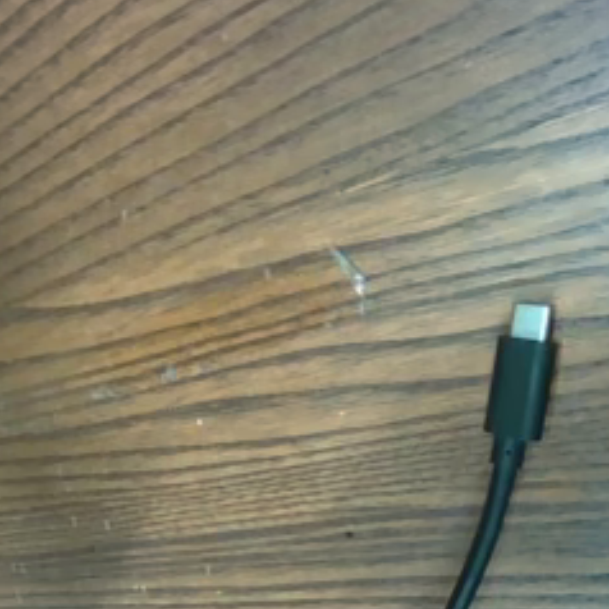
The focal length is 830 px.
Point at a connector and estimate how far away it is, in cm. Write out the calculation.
Pixel: (523, 362)
Opposite edges: (511, 447), (534, 306)
Size in the image = sqrt((534 - 511)^2 + (447 - 306)^2) = 143 px
Actual size: about 2.8 cm
Depth = focal length * actual size / size in the image = 830 * 2.8 / 143 = 16.3 cm
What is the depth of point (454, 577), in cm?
19.0
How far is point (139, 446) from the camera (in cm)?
22.7
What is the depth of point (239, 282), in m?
0.20
